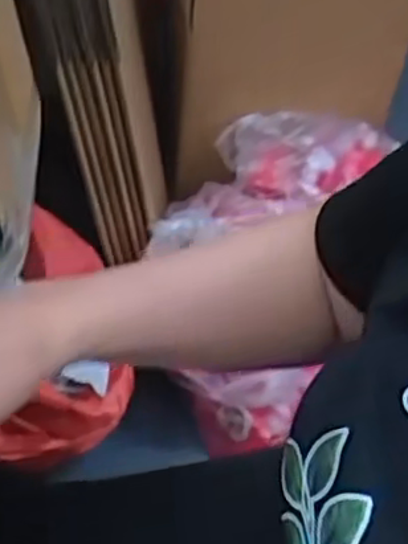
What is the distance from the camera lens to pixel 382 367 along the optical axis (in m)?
0.297

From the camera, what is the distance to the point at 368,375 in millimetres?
298

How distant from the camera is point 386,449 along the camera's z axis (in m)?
0.278

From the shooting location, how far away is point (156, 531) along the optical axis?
0.629 meters

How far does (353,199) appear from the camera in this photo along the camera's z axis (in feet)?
1.470

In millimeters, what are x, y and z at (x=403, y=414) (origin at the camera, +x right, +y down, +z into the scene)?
(69, 50, 284)

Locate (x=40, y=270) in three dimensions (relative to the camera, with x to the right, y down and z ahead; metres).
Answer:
(-0.233, -0.002, 1.104)

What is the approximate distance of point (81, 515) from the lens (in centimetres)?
62.6

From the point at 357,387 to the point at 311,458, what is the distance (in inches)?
1.23

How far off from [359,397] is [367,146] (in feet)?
3.676

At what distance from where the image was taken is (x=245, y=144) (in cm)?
139.8

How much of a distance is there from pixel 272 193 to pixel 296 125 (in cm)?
11.9

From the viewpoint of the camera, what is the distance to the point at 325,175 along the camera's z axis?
131.1 centimetres

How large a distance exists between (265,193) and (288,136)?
0.106m

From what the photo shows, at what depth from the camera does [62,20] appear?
0.862 metres

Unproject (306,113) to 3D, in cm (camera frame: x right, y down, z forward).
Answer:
(17.2, -27.0, 136.1)
